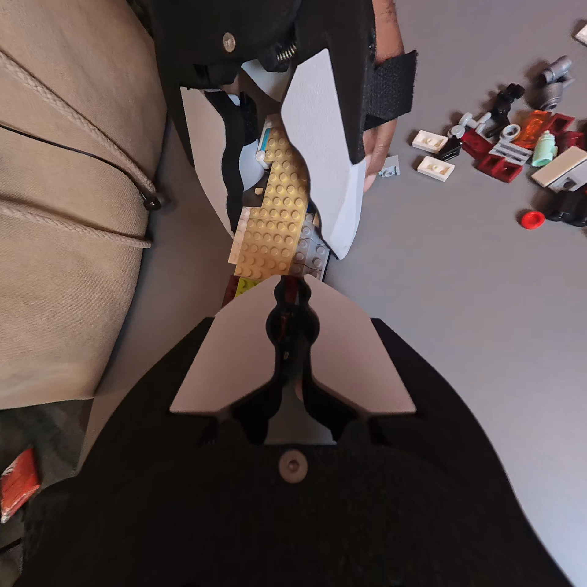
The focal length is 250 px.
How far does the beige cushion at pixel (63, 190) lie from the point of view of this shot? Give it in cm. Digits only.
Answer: 18
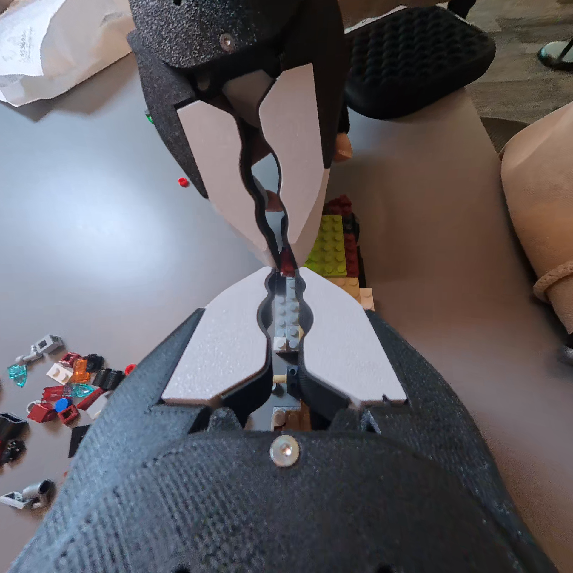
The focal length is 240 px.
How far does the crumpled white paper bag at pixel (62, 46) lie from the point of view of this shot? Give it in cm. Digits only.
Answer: 24
